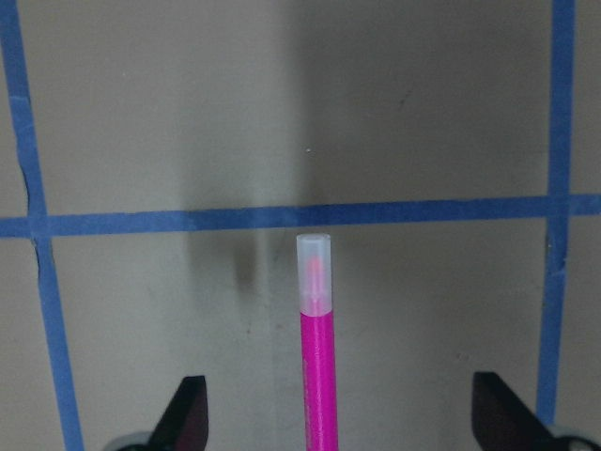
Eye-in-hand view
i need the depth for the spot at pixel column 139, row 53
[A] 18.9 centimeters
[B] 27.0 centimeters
[A]

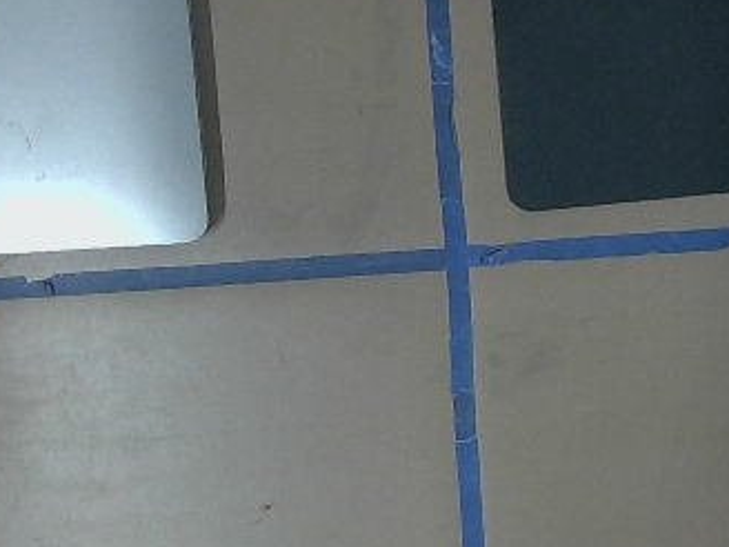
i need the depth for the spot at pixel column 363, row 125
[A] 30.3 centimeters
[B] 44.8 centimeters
[B]

